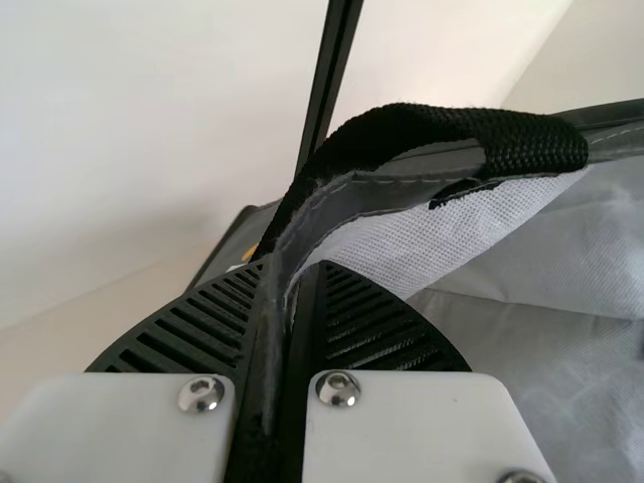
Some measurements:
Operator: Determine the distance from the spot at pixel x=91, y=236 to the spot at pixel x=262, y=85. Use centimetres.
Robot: 22.8
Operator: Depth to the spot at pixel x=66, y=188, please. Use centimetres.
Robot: 33.3
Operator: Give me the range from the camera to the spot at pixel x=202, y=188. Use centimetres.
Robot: 43.9
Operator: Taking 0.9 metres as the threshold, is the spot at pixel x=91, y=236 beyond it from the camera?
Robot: no
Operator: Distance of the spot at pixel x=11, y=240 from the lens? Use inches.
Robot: 13.3
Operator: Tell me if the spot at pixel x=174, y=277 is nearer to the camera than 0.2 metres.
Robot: no
